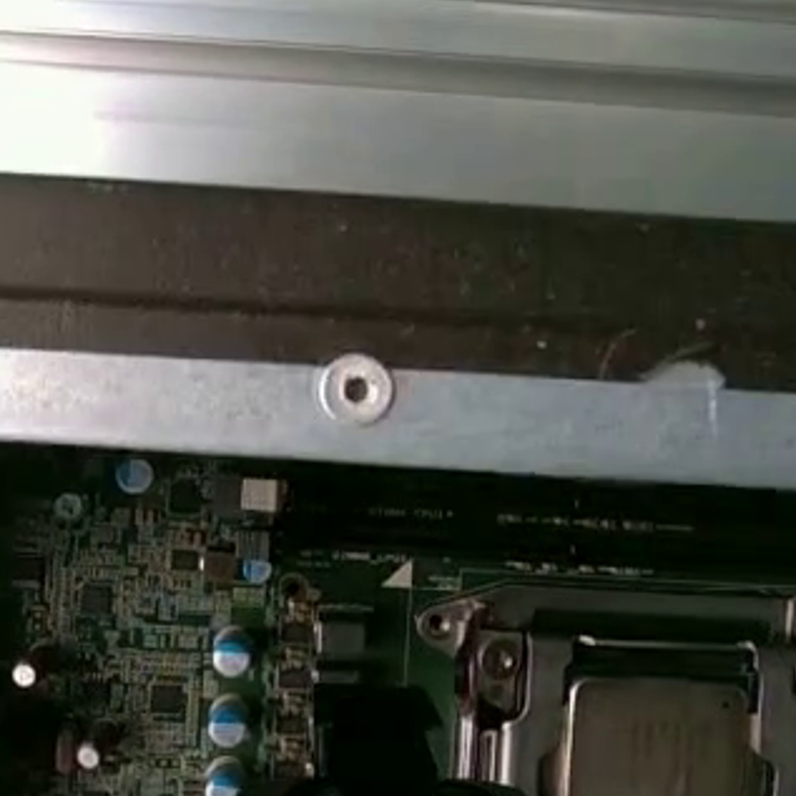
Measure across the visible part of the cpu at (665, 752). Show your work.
Actual size: about 4.1 cm
Edges: (559, 757), (749, 749)
Size in the image = sqrt((749 - 559)^2 + (757 - 749)^2) = 190 px
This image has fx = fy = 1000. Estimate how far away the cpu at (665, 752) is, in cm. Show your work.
Depth = focal length * actual size / size in the image = 1000 * 4.1 / 190 = 21.6 cm
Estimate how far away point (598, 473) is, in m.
0.070
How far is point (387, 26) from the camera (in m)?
0.245
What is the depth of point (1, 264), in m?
0.068
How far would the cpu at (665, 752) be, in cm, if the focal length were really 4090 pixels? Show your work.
Depth = focal length * actual size / size in the image = 4090 * 4.1 / 190 = 88.3 cm
